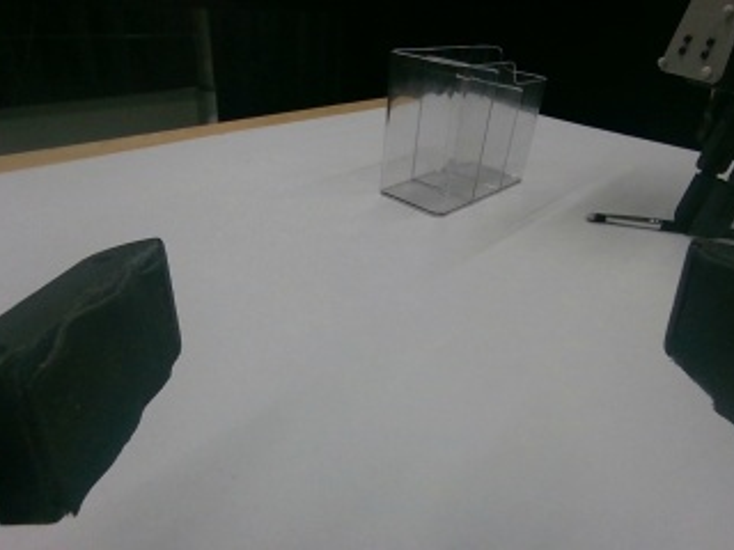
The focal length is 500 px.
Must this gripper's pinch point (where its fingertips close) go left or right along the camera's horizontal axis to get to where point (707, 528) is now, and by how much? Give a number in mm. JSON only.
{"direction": "right", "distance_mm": 94}

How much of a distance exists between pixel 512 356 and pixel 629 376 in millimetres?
52

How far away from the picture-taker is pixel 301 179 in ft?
1.30

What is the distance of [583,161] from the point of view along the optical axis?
507mm

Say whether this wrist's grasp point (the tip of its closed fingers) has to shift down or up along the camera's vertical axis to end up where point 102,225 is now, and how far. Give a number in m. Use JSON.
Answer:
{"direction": "up", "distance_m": 0.036}

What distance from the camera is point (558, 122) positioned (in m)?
0.68

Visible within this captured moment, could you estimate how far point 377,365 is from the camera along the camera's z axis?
211mm

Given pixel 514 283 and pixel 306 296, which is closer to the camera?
pixel 306 296

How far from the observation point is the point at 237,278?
0.864 ft

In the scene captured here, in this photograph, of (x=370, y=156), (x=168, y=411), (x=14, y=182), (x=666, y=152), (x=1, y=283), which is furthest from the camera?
(x=666, y=152)

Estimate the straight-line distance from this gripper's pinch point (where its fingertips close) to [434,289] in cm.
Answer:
15.6

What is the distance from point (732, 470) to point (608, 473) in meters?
0.05

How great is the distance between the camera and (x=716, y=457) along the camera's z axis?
178 mm

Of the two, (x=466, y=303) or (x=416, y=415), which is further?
(x=466, y=303)

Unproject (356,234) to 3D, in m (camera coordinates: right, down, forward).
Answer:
(-0.006, -0.026, 0.318)

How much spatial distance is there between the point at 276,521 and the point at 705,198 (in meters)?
0.37

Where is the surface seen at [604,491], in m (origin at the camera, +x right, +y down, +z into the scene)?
(0.080, 0.073, 0.163)

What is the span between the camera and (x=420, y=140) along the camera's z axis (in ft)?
1.14

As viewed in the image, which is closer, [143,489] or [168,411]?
[143,489]

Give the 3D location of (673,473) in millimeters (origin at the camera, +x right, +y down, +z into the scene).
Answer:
(109, 70, 171)

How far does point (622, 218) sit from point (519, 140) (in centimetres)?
9.9

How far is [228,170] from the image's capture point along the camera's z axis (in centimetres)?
40.4

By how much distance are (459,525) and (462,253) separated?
7.18 inches

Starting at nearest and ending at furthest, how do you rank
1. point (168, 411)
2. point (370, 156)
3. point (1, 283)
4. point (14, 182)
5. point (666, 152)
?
point (168, 411) → point (1, 283) → point (14, 182) → point (370, 156) → point (666, 152)

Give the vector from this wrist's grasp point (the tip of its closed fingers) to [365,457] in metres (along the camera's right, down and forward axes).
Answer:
(-0.015, 0.056, 0.058)

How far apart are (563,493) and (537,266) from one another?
0.534ft

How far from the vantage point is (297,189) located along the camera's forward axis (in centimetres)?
37.9
